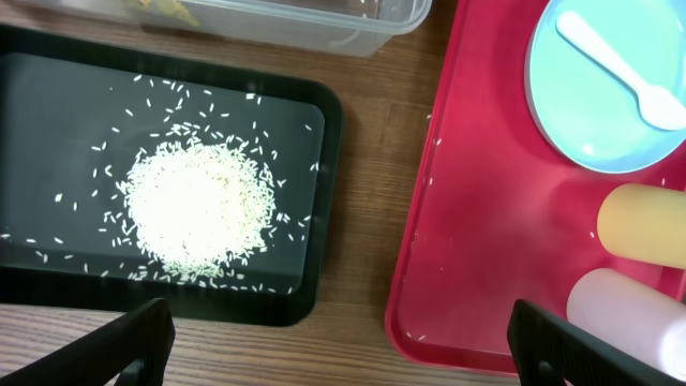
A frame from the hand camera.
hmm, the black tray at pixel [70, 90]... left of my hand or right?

I'm going with left.

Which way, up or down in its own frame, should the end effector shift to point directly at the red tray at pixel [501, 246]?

It's down.

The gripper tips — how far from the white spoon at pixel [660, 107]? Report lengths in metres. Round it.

Something like 0.39 m.

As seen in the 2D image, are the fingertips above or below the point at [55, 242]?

In the 2D image, the fingertips are below the point at [55, 242].

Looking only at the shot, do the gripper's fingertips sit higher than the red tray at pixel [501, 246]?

No.

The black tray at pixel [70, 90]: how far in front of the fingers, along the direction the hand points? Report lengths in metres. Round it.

Approx. 0.20 m.

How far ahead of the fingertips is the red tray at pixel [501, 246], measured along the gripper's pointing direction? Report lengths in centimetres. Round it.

About 20 cm along the axis.

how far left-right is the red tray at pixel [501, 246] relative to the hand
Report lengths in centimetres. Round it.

15 cm to the right.

